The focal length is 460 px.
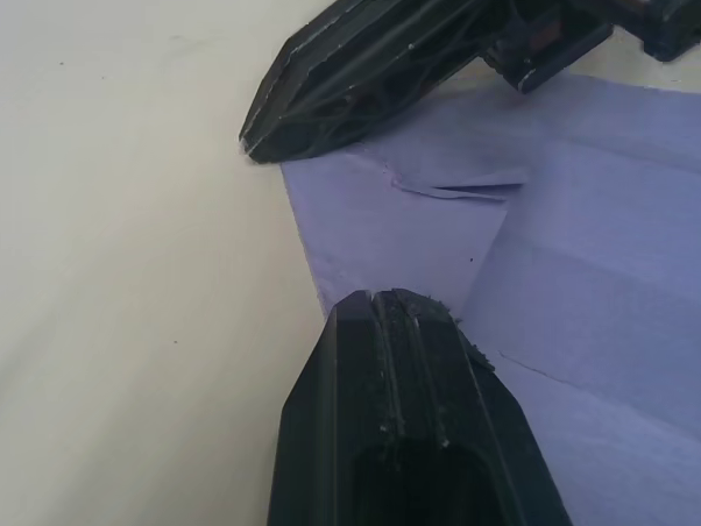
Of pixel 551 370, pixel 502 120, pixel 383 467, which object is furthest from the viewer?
pixel 502 120

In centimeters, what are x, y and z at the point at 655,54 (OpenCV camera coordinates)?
(5.9, -4.0, 8.8)

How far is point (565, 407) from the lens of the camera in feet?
0.28

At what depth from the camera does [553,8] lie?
0.339ft

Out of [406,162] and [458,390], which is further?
[406,162]

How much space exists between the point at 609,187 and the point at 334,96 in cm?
7.0

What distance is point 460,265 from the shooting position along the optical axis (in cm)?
10.4

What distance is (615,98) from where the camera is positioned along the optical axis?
0.13 metres

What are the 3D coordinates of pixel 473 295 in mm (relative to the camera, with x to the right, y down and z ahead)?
(27, 7, 101)

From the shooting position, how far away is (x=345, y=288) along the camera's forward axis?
101 millimetres

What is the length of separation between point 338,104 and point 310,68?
0.01m

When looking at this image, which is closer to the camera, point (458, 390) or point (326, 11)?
point (458, 390)

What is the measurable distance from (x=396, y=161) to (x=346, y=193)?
1.6 centimetres

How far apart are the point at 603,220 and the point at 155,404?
0.346 feet

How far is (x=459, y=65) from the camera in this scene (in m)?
0.11

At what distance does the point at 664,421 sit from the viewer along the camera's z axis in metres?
0.08

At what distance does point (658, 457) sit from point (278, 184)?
4.01 inches

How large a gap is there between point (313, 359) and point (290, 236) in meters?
0.05

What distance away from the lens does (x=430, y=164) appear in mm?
118

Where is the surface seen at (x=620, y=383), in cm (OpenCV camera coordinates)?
(5.1, 2.3, 8.6)

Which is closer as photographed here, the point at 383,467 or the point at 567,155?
the point at 383,467

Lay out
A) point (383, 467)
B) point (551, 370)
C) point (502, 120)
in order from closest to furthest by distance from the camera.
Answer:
point (383, 467) < point (551, 370) < point (502, 120)

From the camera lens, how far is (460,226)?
10.7 centimetres
